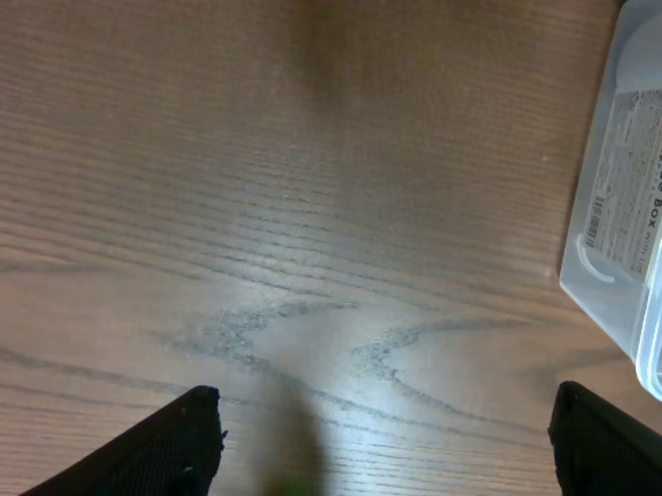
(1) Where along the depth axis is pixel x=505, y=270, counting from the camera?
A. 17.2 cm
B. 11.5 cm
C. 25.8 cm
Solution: C
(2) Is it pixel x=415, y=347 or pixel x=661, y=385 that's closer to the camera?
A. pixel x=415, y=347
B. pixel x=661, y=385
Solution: B
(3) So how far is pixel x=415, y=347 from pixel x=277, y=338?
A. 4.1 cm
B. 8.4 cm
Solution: B
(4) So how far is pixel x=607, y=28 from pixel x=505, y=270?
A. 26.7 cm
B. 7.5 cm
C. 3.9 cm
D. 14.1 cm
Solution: D
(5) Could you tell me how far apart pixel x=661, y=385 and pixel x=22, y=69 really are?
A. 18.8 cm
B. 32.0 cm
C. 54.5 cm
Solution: B
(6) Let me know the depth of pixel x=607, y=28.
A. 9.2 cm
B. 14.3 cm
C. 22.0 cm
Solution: C
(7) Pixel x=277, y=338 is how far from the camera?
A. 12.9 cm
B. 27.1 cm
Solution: B
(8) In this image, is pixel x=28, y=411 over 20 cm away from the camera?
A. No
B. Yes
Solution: B
